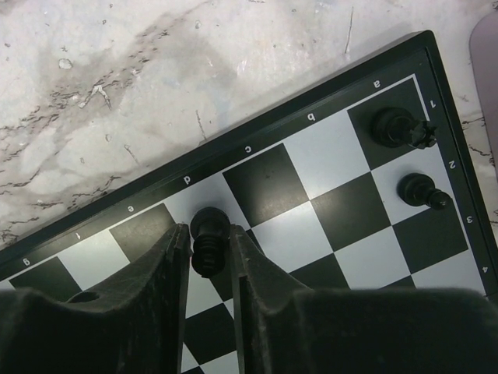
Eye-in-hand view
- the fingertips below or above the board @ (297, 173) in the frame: below
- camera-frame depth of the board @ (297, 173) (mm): 160
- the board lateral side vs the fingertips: right
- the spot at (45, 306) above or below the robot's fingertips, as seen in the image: below
